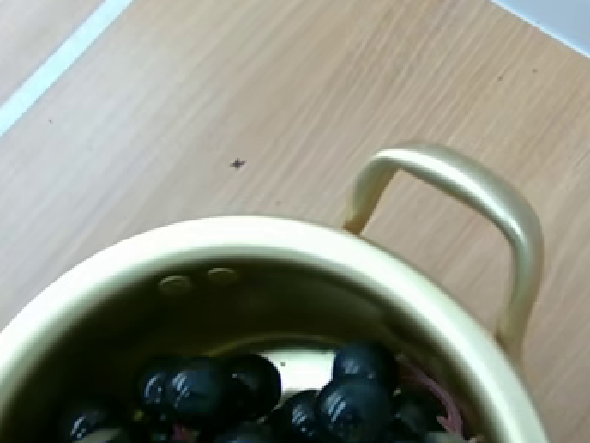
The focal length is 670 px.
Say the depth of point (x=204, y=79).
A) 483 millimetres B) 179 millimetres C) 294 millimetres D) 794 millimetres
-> C
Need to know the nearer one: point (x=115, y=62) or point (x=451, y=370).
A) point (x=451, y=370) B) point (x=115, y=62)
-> A
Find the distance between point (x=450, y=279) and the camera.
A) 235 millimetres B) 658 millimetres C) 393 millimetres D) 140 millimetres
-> A
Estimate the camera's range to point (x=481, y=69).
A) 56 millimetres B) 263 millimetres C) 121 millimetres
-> B
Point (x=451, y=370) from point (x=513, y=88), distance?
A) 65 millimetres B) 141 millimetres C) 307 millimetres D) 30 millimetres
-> B
